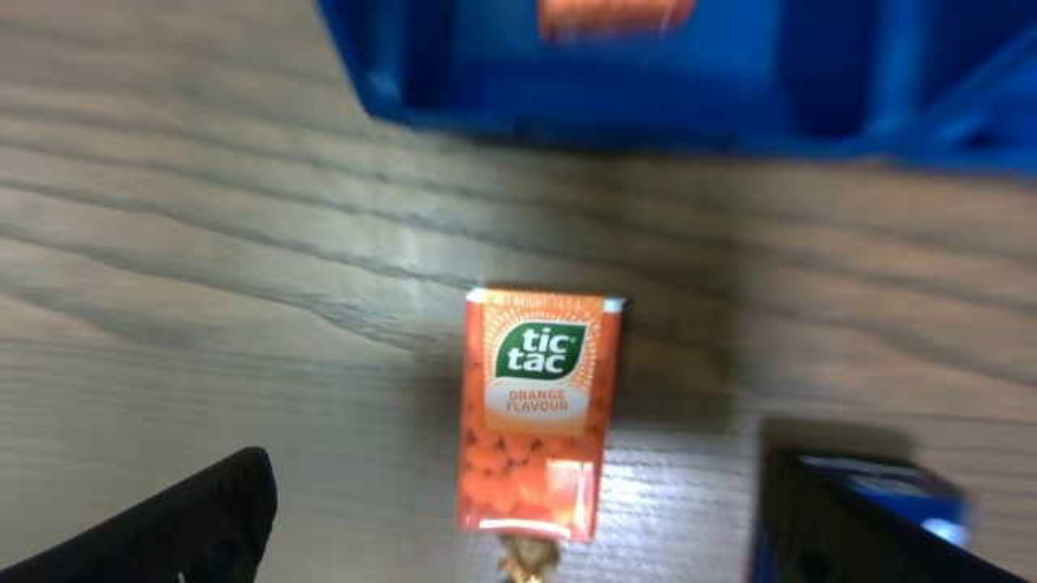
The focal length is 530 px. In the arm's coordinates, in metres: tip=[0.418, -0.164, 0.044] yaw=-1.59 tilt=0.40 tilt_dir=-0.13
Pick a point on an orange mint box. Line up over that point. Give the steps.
Orange mint box: pixel (540, 410)
Where the gripper would land: (510, 419)
Offset right in the picture ≈ 0.007 m
Offset up in the picture ≈ 0.003 m
Picture right, in the arm's axes = (cos(yaw), sin(yaw)) = (cos(-1.59), sin(-1.59)) = (-0.019, -1.000)
Picture up, in the arm's axes = (-sin(yaw), cos(yaw)) = (1.000, -0.019)
Move = offset right × picture right + offset up × picture up = 0.007 × (-0.019, -1.000) + 0.003 × (1.000, -0.019) = (0.003, -0.007) m
Target = tip + move = (0.418, -0.164) + (0.003, -0.007) = (0.421, -0.171) m
Distance to move = √(0.003² + (-0.007)²) = 0.008 m
Lined up before moving (within 0.02 m)? 0.008 < 0.02, so yes
